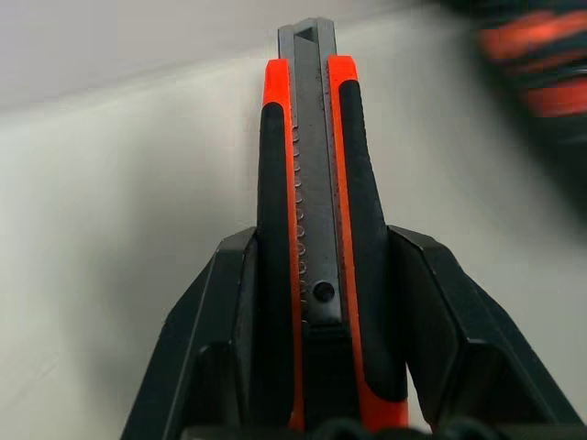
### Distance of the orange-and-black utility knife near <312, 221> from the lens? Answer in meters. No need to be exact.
Approximately 0.09 m

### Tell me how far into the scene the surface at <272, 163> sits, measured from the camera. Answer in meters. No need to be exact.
Approximately 0.10 m

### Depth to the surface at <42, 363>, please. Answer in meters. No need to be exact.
Approximately 0.09 m

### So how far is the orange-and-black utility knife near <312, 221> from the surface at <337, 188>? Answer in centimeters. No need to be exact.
Approximately 1 cm

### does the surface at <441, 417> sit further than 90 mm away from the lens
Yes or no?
No

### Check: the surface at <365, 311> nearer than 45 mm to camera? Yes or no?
No

